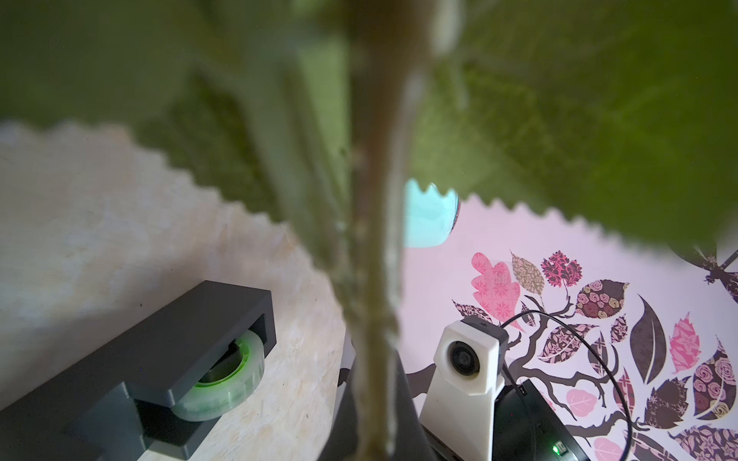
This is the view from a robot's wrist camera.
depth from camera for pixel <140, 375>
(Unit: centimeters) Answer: ~11.7 cm.
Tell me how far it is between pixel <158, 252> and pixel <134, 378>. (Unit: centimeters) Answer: ~6.8 cm.
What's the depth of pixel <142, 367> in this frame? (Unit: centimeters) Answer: ~12.0 cm.
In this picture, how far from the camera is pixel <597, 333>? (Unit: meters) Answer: ~0.575 m.
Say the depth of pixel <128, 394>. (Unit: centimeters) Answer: ~11.7 cm.
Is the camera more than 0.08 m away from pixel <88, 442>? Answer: Yes.
